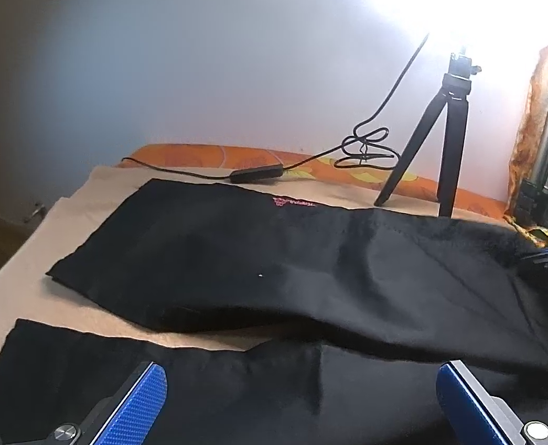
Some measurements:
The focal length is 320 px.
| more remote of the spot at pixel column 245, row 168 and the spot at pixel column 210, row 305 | The spot at pixel column 245, row 168. |
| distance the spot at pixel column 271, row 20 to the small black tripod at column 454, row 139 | 11.4 in. |
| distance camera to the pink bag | Not visible. |
